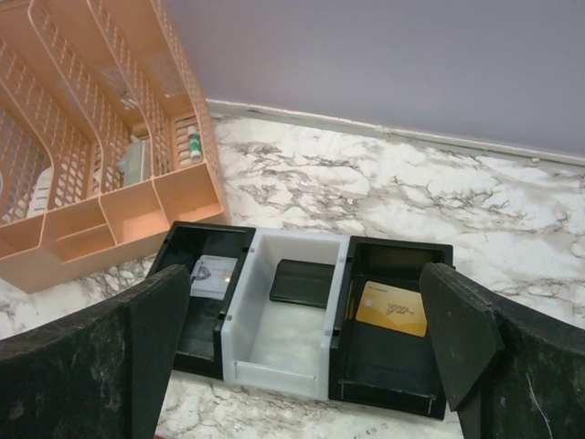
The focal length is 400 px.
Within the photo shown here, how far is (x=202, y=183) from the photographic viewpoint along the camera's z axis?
24.27 inches

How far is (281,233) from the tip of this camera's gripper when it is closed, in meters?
0.35

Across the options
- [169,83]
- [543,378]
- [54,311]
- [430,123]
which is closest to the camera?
[543,378]

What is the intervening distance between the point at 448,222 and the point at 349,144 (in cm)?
22.5

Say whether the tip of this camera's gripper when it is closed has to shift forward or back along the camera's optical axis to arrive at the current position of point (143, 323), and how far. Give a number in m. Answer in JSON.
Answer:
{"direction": "back", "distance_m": 0.037}

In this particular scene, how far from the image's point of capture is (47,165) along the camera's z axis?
2.560 ft

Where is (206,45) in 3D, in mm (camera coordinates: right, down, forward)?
(-155, -316, 732)

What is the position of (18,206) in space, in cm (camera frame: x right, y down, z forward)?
(-44.1, -2.1, 67.2)

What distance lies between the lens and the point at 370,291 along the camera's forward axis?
1.658ft

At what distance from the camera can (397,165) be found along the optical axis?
63.2 centimetres

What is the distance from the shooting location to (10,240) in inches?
24.15

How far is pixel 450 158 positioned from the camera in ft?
2.04

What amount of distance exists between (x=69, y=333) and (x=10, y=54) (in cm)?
72.9

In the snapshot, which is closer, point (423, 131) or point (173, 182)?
point (173, 182)

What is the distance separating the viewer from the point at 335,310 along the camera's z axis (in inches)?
16.73

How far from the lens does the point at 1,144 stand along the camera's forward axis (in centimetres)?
67.7

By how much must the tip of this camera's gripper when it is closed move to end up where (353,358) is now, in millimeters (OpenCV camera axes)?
(67, 144, 314)

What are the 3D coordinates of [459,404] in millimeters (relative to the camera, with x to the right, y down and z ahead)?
(48, 53, 109)

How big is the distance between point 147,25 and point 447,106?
0.50 m

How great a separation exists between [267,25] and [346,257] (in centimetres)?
41.5

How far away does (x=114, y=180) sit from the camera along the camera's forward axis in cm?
65.5

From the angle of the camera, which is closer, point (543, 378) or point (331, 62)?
point (543, 378)

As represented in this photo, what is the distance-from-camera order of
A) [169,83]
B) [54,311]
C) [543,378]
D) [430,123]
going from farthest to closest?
[169,83] > [430,123] > [54,311] > [543,378]

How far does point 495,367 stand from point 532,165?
601 millimetres

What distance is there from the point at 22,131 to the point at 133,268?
13.94 inches

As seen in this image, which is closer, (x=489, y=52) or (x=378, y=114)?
(x=489, y=52)

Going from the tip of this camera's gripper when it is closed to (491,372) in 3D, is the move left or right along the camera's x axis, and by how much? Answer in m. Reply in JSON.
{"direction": "right", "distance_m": 0.041}
